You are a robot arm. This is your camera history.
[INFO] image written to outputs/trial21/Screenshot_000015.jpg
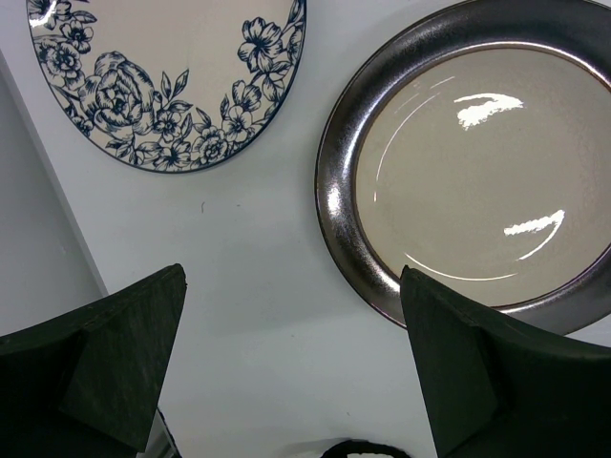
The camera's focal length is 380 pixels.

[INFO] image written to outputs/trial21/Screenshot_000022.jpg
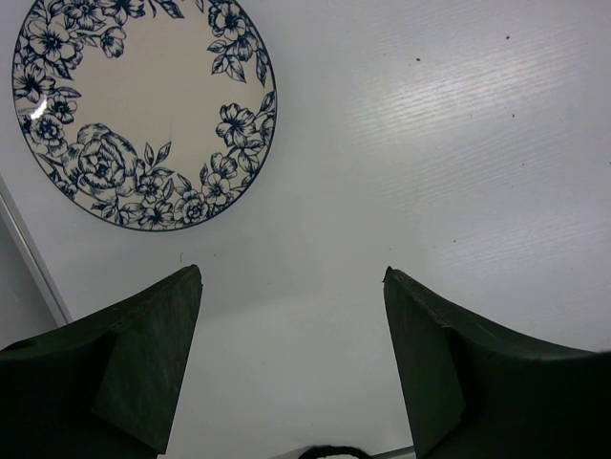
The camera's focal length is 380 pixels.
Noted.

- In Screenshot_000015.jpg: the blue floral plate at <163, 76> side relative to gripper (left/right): left
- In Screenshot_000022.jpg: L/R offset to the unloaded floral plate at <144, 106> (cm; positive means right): -13
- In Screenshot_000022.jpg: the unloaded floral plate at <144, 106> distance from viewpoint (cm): 32
